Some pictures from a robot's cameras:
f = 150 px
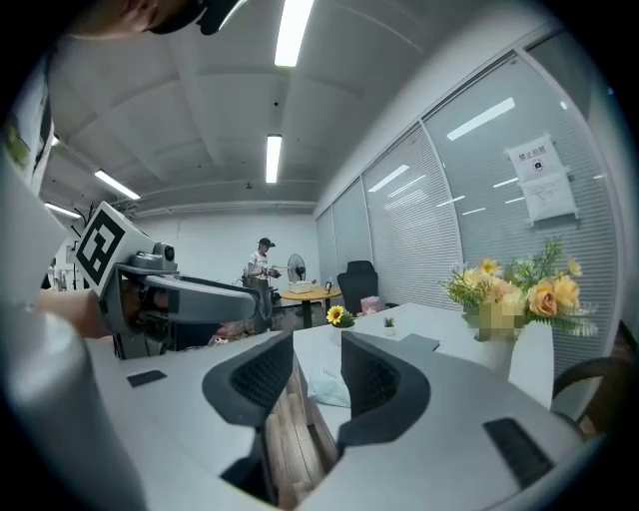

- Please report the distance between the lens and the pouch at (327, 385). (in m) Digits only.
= 0.31
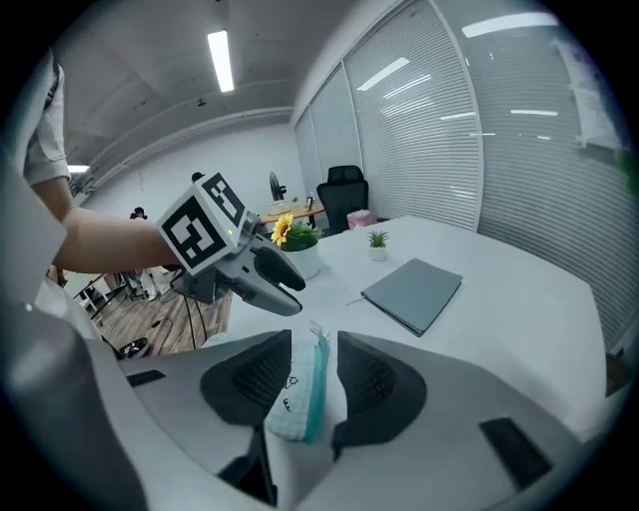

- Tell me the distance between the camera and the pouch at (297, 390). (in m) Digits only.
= 0.15
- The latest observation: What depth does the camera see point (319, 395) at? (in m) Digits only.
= 0.15
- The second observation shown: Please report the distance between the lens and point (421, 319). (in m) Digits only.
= 0.22
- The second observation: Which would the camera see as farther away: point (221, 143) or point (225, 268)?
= point (221, 143)
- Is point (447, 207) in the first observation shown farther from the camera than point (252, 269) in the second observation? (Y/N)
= Y
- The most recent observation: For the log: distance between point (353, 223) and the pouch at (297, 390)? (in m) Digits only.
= 1.30
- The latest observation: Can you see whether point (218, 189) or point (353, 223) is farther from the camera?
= point (353, 223)
